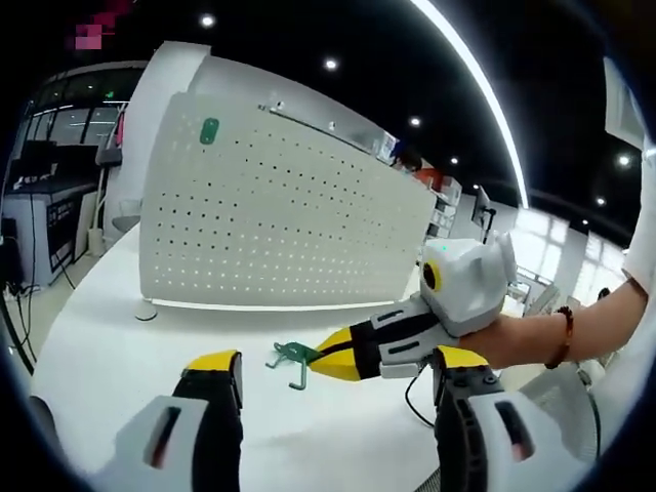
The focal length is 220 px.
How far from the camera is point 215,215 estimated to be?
1.040ft

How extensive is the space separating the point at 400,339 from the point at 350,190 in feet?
1.106

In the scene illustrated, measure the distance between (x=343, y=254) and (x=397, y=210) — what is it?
0.184 m

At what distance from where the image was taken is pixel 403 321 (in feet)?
0.619

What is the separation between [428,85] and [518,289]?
10.369 ft

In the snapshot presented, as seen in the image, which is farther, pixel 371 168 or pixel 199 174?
pixel 371 168

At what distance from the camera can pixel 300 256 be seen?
0.432 meters

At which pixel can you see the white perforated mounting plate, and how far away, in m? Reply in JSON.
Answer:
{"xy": [277, 226], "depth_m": 0.383}

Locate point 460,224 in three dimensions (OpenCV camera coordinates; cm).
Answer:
(325.6, -67.5, 483.5)

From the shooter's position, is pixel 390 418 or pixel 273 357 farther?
pixel 273 357

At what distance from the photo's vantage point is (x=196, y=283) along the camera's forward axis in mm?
332

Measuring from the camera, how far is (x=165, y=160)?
238mm

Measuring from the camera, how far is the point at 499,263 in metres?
0.118

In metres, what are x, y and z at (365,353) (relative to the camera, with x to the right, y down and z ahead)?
(0.027, 0.086, 0.168)

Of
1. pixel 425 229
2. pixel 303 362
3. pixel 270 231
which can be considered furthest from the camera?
pixel 425 229

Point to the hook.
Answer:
[293, 358]

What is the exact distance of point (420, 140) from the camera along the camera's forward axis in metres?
3.519

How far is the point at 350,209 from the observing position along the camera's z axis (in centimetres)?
45.7

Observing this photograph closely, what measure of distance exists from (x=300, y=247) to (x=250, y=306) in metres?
0.164
